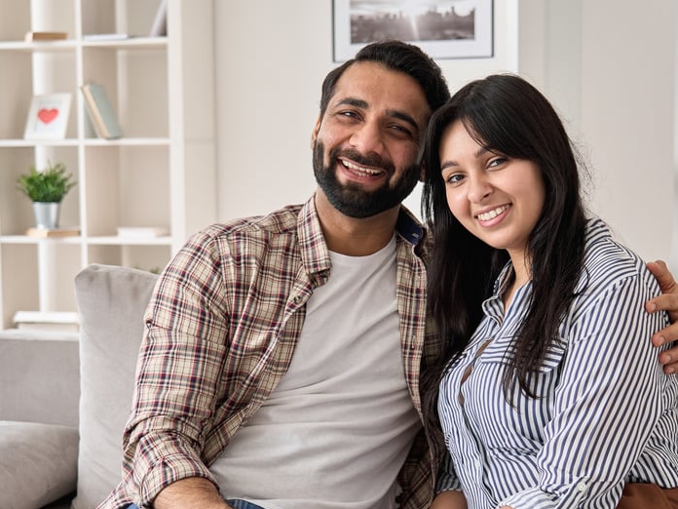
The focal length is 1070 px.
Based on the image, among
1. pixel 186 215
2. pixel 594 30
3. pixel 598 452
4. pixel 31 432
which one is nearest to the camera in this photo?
pixel 598 452

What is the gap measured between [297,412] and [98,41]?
3.09 m

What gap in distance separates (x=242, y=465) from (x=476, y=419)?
386 millimetres

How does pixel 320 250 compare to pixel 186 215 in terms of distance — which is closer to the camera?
pixel 320 250

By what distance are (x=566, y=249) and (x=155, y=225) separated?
342 cm

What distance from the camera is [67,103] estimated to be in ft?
15.1

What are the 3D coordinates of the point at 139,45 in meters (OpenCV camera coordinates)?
(-0.82, -0.86, 4.45)

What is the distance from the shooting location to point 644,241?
10.2 ft

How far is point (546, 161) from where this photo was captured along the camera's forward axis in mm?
1529

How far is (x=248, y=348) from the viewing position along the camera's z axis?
170 centimetres

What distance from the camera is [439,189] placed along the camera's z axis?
1702 millimetres

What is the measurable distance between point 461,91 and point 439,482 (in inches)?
24.1

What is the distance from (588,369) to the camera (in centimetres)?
139

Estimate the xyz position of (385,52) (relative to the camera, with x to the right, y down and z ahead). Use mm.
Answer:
(79, -342, 1823)

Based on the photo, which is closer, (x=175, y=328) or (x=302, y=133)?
(x=175, y=328)

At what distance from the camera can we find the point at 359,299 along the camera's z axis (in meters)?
1.76

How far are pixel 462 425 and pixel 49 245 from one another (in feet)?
12.0

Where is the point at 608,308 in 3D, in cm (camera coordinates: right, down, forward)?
(36, 7, 142)

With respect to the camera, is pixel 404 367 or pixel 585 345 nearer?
pixel 585 345

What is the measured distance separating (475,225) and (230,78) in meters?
3.21

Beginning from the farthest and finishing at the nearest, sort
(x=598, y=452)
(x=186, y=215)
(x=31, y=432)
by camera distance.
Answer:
(x=186, y=215)
(x=31, y=432)
(x=598, y=452)

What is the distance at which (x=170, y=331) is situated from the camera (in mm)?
1674

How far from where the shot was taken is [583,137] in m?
3.08
